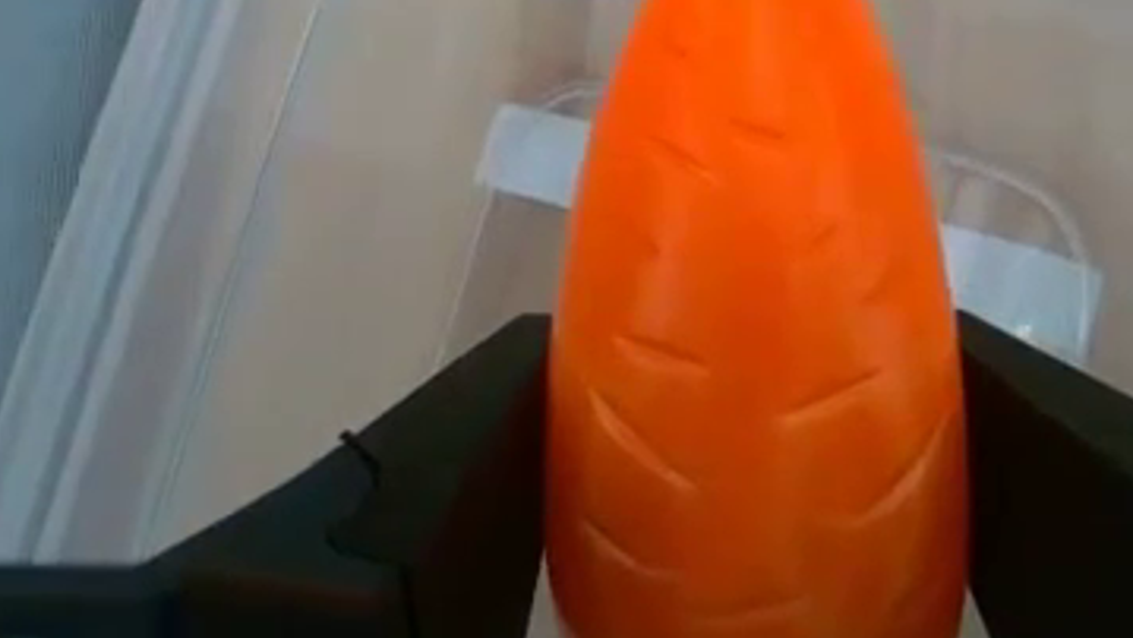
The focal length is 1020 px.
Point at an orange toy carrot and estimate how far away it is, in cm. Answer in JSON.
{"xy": [755, 522], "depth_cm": 7.7}
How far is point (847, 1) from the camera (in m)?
0.086
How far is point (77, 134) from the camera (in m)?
0.133
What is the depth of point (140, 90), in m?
0.135
